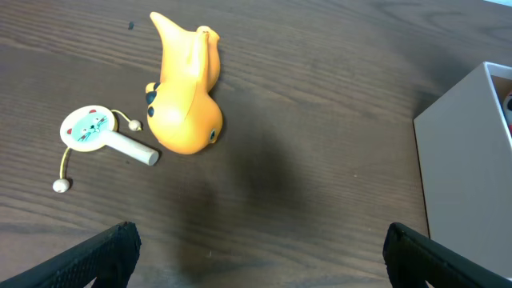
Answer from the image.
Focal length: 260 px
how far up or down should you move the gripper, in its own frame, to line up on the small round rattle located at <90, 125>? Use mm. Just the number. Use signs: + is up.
-24
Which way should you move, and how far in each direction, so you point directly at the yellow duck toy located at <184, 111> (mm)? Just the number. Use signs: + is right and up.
(-61, +1)
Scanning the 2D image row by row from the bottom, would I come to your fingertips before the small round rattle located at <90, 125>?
yes
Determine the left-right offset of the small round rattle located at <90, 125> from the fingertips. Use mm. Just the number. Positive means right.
-167
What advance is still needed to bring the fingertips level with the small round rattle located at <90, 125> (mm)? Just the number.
168
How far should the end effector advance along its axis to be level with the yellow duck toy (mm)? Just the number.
135
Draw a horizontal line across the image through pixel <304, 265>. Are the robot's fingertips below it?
no
